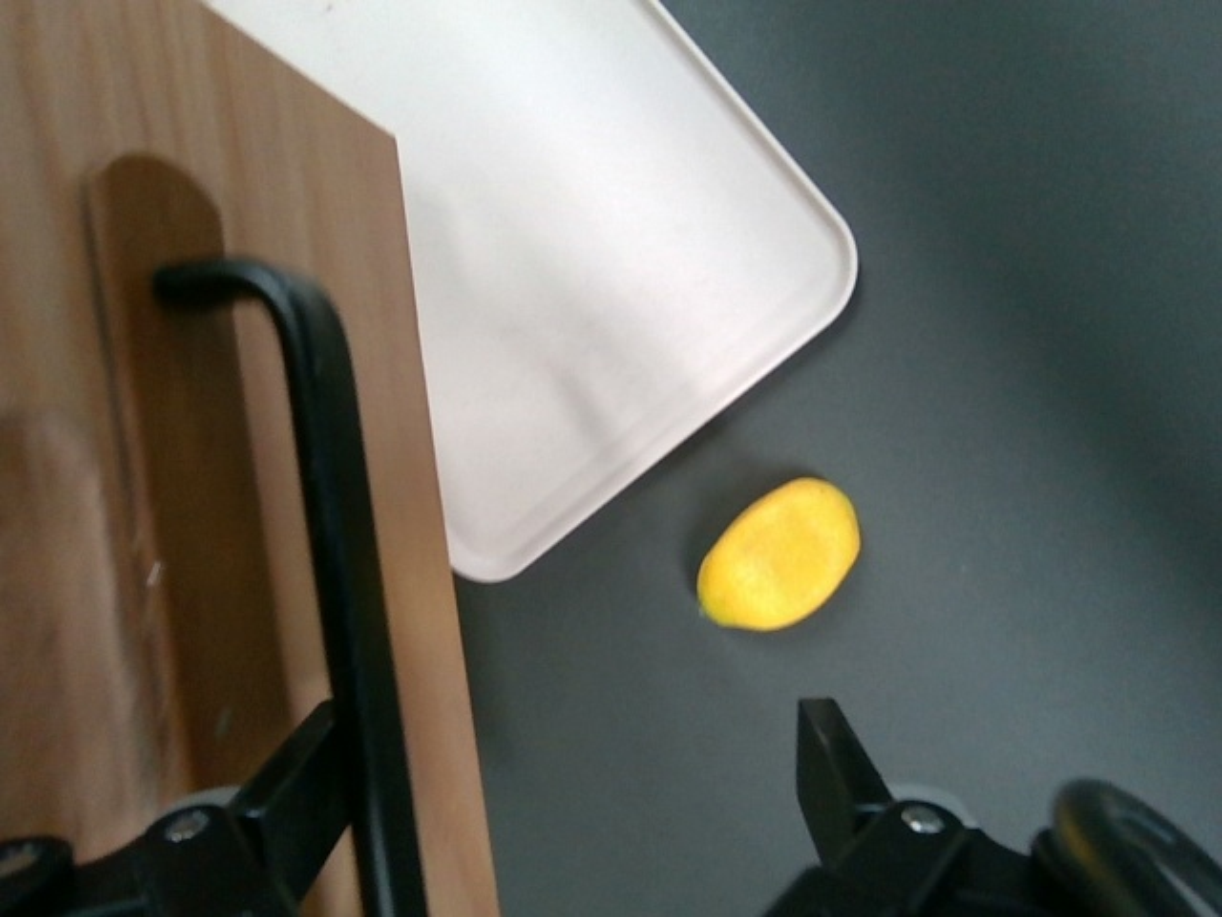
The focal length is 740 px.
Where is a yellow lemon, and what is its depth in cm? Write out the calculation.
Location: (787, 553)
Edge pixels: (718, 622), (845, 495)
Span in the image = sqrt((845 - 718)^2 + (622 - 495)^2) = 180 px
Actual span: about 8.1 cm
Depth = focal length * actual span / span in the image = 740 * 8.1 / 180 = 33.3 cm
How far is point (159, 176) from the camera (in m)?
0.15
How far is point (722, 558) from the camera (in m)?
0.33
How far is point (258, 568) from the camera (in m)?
0.16
